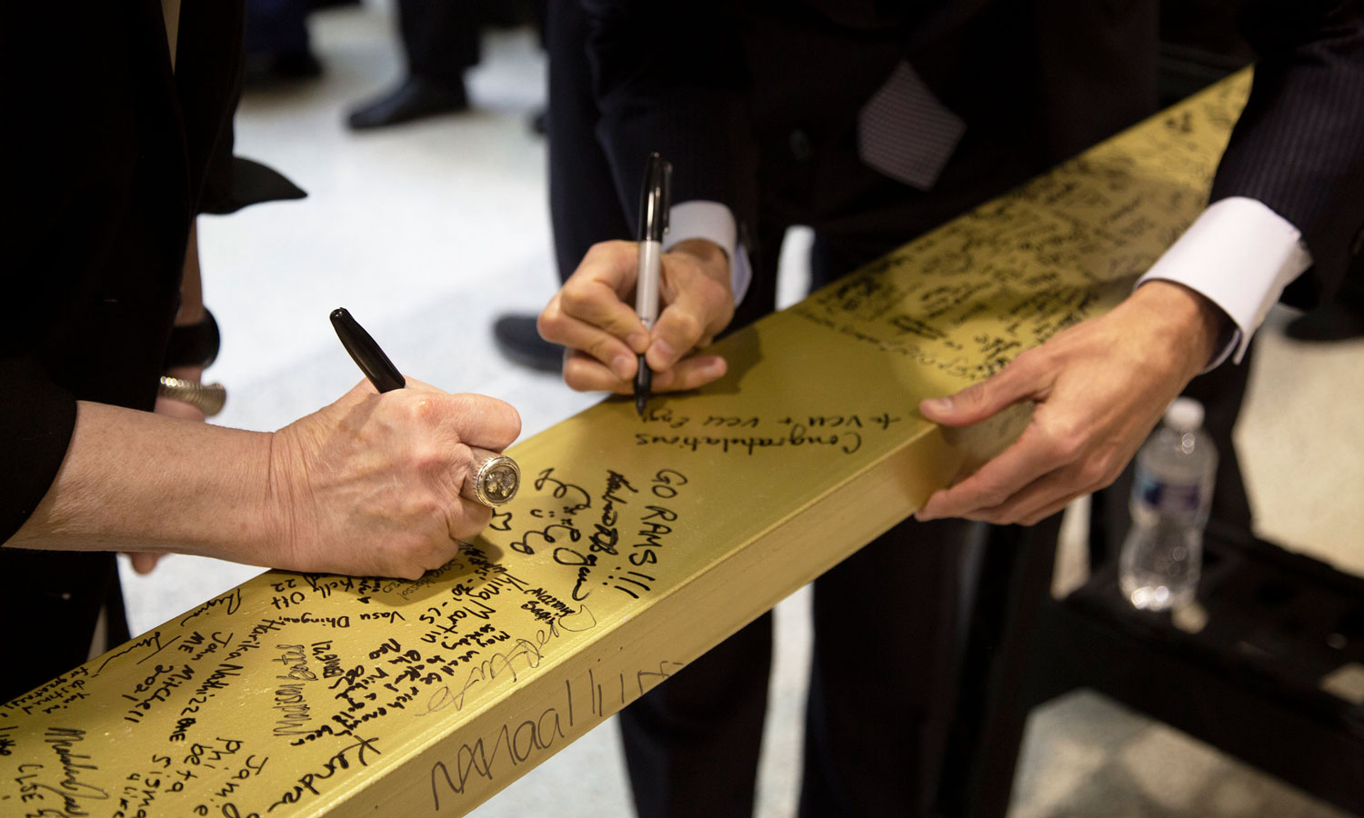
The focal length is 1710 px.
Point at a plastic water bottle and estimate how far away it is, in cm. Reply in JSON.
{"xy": [1168, 510], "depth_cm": 152.4}
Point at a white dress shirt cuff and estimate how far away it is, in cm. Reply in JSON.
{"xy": [1236, 264], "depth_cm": 102.8}
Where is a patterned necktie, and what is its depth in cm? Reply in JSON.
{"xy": [907, 130], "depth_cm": 118.1}
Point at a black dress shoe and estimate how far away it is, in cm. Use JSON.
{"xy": [409, 104], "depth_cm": 305.8}
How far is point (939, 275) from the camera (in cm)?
113.6
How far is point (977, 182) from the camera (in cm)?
122.5
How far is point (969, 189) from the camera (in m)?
1.225
